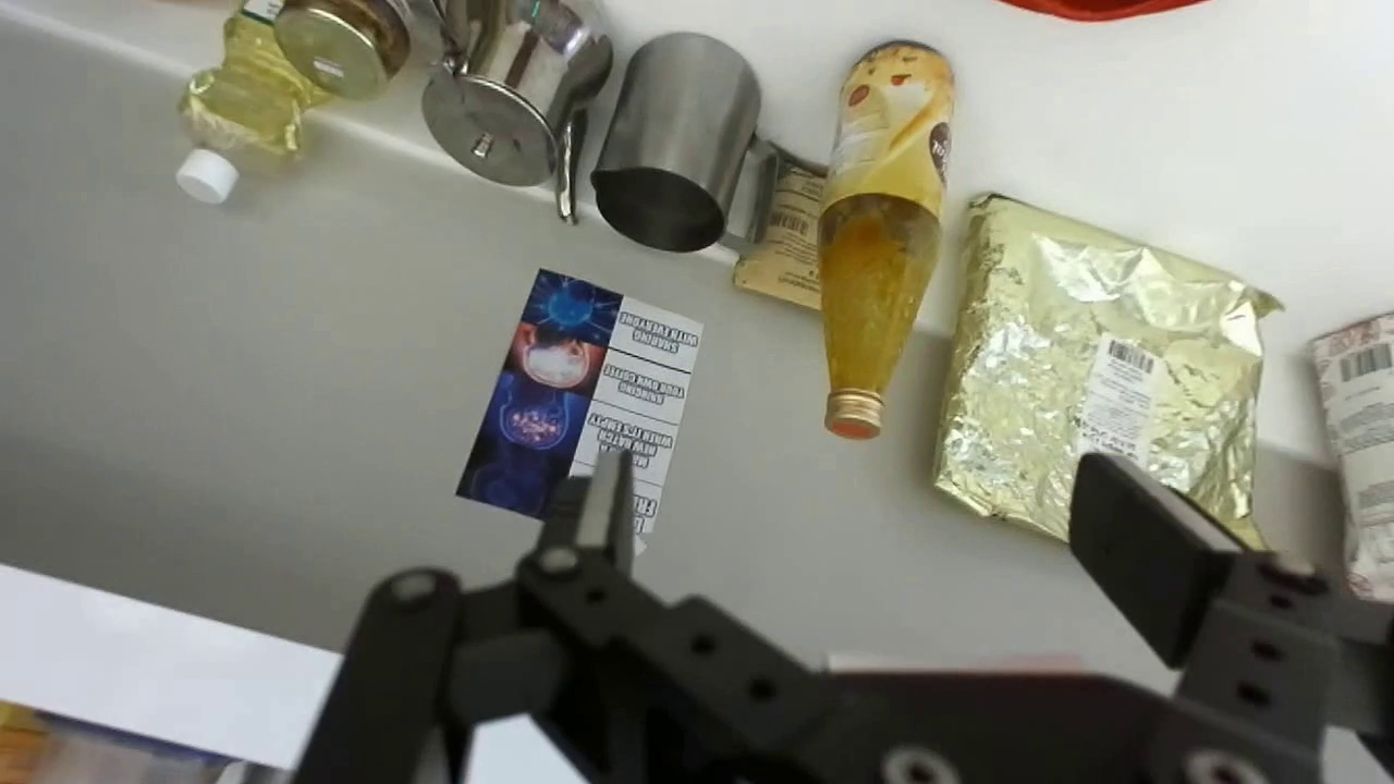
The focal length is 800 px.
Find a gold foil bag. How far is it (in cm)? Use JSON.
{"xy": [1036, 347], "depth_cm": 60.8}
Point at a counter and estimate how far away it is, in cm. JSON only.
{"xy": [1089, 142], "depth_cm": 56.6}
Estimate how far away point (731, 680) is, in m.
0.086
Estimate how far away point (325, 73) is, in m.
0.519
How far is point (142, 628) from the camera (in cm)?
27.1
